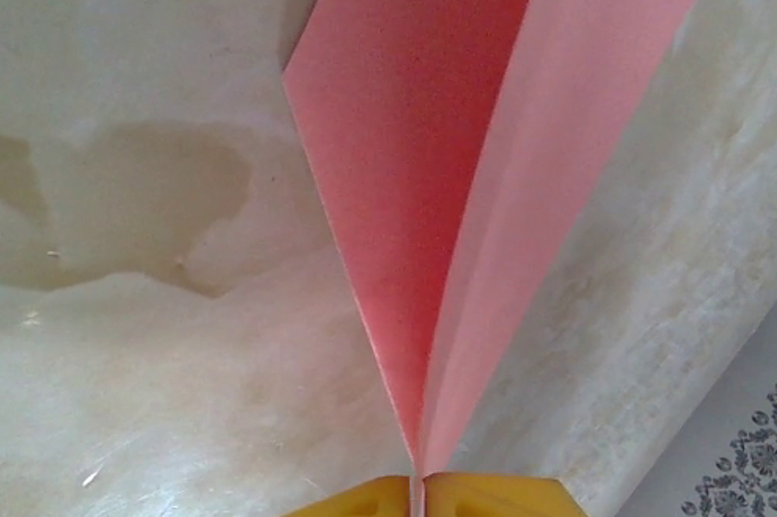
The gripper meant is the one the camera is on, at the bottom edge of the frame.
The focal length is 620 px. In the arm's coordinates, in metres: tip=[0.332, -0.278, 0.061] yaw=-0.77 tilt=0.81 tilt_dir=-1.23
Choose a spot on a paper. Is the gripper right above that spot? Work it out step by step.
Paper: at (476, 58)
Spot straight below the gripper: (259, 343)
Offset right in the picture ≈ 0.031 m
Offset up in the picture ≈ 0.054 m
Picture right, in the arm's axes = (cos(yaw), sin(yaw)) = (cos(-0.77), sin(-0.77)) = (0.718, -0.696)
Picture up, in the arm's axes = (-sin(yaw), cos(yaw)) = (0.696, 0.718)
Move = offset right · picture right + offset up · picture up = 0.031 · (0.718, -0.696) + 0.054 · (0.696, 0.718) = (0.060, 0.017) m
Target = tip + move = (0.332, -0.278) + (0.060, 0.017) = (0.392, -0.261) m
Distance to move = √(0.060² + 0.017²) = 0.062 m
Lined up (within 0.02 m)? 0.062 ≥ 0.02, so no
